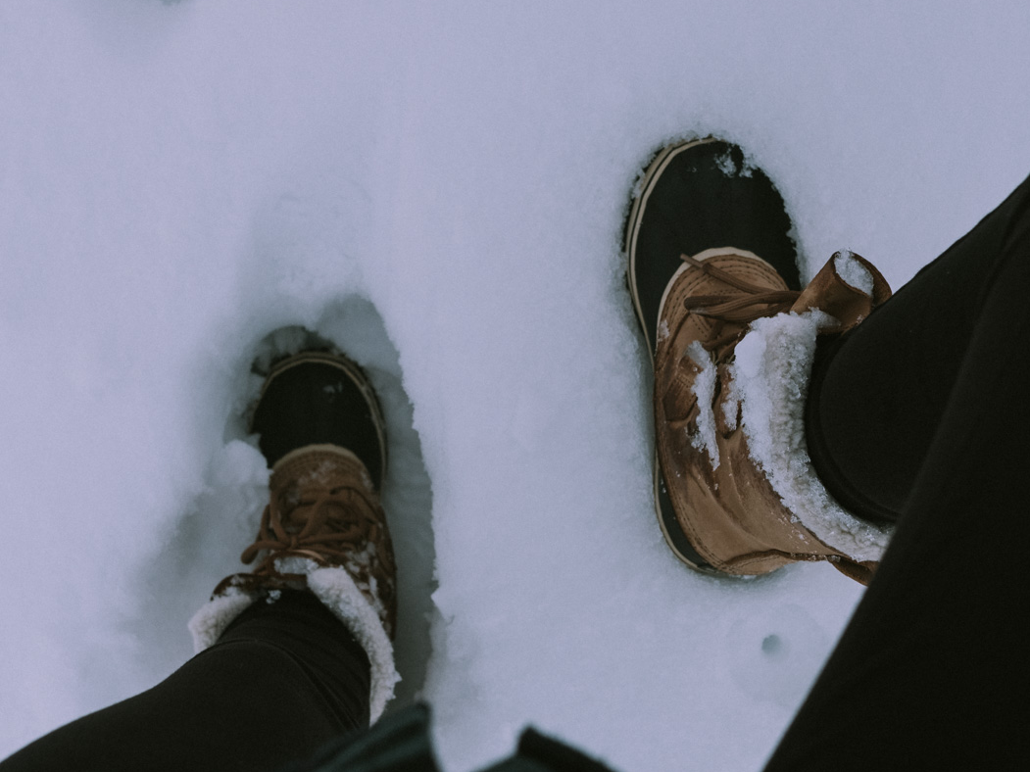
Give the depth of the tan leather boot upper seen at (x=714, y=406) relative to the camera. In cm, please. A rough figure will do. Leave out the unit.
60

